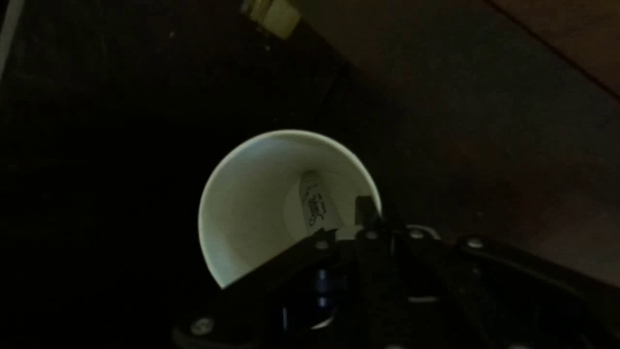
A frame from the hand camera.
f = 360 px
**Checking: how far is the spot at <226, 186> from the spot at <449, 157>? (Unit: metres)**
0.185

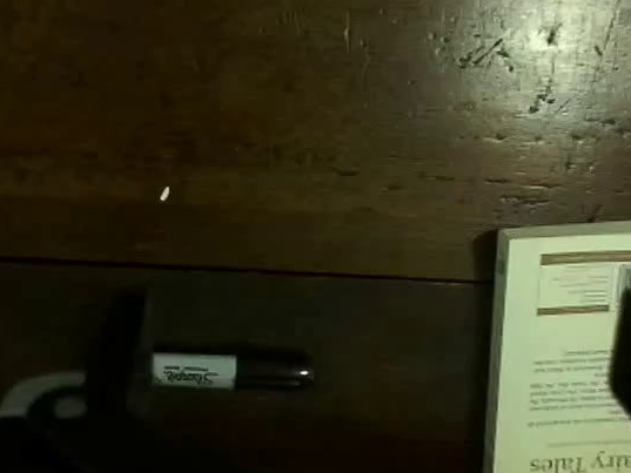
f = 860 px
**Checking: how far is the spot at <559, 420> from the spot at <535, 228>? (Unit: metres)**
0.127

